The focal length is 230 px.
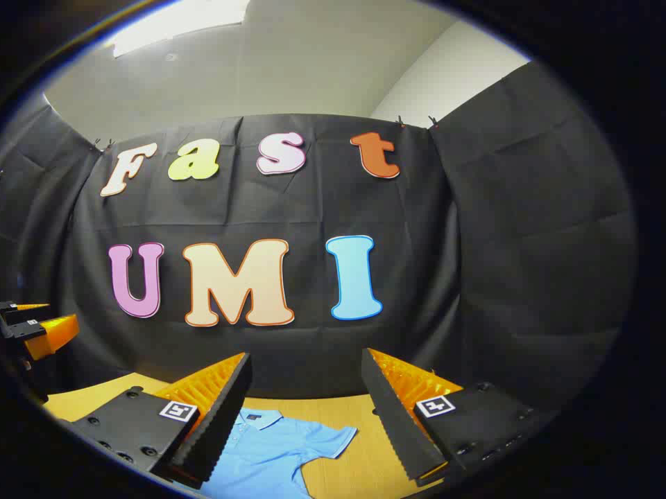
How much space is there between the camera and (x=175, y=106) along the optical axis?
111.8cm

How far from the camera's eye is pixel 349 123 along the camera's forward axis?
3.264ft

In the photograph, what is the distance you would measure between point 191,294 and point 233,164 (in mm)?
575

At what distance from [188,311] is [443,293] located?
2.992ft

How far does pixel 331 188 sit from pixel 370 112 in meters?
2.167

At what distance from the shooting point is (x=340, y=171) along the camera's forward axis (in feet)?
2.825

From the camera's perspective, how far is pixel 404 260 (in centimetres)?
77.6

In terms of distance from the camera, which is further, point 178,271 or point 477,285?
point 477,285

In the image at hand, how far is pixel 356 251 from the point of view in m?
0.750

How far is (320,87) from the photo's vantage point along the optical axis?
1.615 meters

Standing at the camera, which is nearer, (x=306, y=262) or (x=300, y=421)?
(x=300, y=421)

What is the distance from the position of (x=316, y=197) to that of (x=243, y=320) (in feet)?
1.794

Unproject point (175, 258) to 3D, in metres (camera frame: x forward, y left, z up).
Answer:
(0.583, 0.505, -0.032)

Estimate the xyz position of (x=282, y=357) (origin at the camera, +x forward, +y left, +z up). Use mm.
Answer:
(604, 148, -386)

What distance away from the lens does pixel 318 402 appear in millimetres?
562

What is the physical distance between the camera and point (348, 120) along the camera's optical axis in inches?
39.64

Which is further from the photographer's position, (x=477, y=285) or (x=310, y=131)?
(x=310, y=131)

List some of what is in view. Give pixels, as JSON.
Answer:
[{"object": "shirt", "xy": [271, 450]}, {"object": "table", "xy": [347, 470]}]
